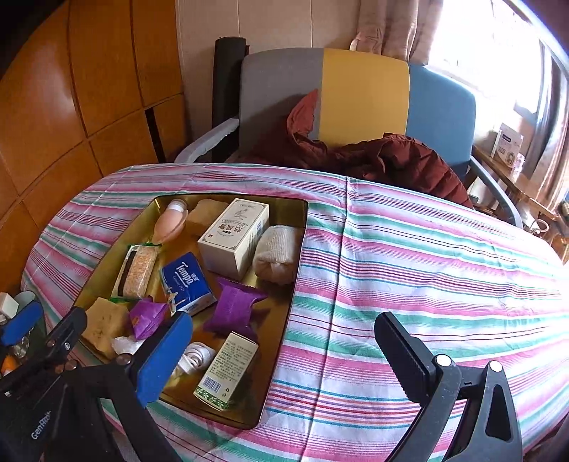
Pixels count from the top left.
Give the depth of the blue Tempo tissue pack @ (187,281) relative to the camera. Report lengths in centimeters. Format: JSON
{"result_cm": 22.9}

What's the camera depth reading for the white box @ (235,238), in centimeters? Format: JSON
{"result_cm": 24.1}

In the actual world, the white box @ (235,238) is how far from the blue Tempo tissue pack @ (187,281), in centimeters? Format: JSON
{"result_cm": 7.4}

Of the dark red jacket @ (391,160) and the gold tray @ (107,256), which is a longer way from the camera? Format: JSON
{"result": "dark red jacket"}

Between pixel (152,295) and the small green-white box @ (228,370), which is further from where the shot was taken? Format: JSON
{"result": "pixel (152,295)"}

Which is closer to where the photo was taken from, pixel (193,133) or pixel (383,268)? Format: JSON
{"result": "pixel (383,268)"}

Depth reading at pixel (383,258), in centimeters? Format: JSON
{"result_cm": 28.9}

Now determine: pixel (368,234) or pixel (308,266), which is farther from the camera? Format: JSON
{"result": "pixel (368,234)"}

